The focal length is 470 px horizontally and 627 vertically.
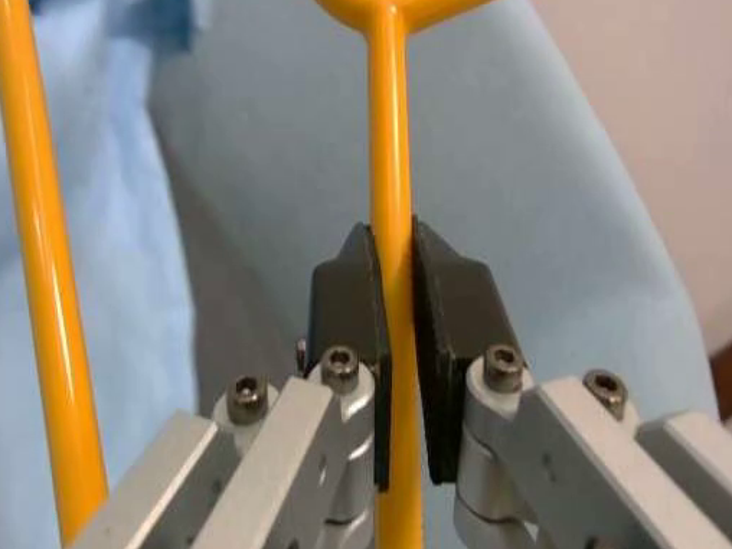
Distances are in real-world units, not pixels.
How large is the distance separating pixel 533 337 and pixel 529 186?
11.3 cm

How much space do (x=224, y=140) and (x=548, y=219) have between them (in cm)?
33.0

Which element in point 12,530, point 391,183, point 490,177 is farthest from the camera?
point 490,177

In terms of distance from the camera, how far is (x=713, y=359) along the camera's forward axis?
1.925ft

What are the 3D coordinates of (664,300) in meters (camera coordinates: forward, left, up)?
(0.463, -0.291, -0.019)

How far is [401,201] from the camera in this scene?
0.134 meters

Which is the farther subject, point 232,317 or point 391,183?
point 232,317

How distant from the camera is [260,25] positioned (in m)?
0.455

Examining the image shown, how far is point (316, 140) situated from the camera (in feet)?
1.531

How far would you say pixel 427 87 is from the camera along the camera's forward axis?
45.1cm

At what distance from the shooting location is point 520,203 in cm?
45.9

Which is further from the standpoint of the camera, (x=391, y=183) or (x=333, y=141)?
(x=333, y=141)

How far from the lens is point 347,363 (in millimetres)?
89

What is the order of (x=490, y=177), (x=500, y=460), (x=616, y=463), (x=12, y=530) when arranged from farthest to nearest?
(x=490, y=177) → (x=12, y=530) → (x=500, y=460) → (x=616, y=463)

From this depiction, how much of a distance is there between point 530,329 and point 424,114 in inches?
7.57

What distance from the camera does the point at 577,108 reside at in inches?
18.21

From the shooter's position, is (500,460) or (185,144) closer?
(500,460)

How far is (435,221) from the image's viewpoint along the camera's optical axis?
1.534 feet

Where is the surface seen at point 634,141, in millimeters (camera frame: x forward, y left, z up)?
(562, -320, 119)

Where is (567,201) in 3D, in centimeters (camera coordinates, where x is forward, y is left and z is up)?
(45.5, -19.4, 5.3)

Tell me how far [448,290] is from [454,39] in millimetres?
378

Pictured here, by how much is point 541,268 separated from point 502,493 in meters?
0.402

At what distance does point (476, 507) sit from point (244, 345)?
1.406 ft
